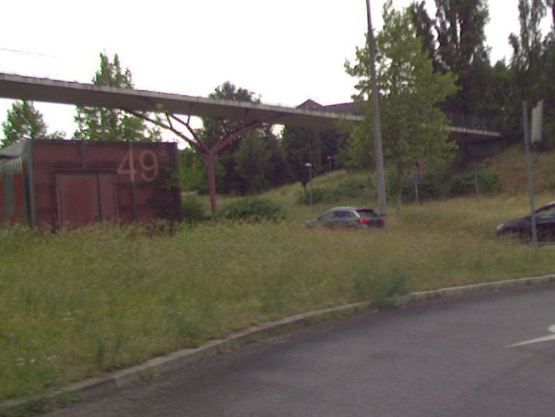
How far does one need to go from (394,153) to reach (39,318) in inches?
1190

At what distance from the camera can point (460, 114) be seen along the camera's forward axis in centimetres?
6826

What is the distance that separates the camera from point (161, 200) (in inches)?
903

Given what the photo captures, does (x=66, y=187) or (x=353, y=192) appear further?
(x=353, y=192)

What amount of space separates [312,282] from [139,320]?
3611 mm

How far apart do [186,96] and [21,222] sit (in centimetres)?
2436

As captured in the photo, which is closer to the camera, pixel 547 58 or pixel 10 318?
pixel 10 318

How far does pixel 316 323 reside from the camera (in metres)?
9.67

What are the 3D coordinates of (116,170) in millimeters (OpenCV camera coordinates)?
(-4485, -1048, 22169)

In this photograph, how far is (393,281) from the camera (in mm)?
11291

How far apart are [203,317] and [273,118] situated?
40637mm

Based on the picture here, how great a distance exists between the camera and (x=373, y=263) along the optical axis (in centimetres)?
1378

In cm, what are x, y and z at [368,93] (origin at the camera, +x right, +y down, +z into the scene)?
(486, -589, 3965)

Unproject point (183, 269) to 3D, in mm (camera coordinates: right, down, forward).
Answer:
(-1466, 936, 12333)

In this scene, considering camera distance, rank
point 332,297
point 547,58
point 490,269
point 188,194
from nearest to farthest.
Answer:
point 332,297
point 490,269
point 188,194
point 547,58

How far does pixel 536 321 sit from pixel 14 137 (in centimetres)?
7466

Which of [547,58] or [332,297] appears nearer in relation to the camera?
[332,297]

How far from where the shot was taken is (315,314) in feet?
32.6

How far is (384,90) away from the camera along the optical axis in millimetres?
37524

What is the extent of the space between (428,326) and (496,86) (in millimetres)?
61683

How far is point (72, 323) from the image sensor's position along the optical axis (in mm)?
9411

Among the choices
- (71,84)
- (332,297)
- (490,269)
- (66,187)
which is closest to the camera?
(332,297)

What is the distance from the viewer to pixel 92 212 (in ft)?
70.9
